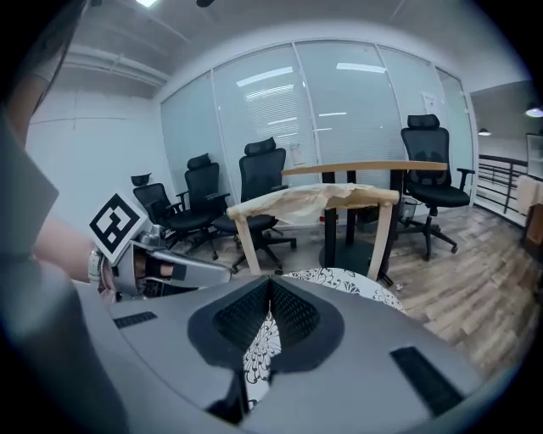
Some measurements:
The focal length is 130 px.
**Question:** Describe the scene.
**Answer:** A wide fisheye view shows an office-like room with black high-backed chairs, a wooden-topped table and frosted glass panels behind them. In front, a light wooden frame with a pale, crumpled sheet over it stands near a black-and-white patterned surface. Grey gripper parts fill the bottom of the view, and a square black-and-white marker is on the left near someone's arm.

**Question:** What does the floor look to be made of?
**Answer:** The floor looks like wood planks or a wood-look laminate.

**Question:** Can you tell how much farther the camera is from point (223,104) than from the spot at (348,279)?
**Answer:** About 0.944 meters

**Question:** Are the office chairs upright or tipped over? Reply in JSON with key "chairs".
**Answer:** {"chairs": "upright"}

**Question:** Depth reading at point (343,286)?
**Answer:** About 0.276 meters

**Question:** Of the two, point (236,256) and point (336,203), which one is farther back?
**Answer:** Point (236,256)

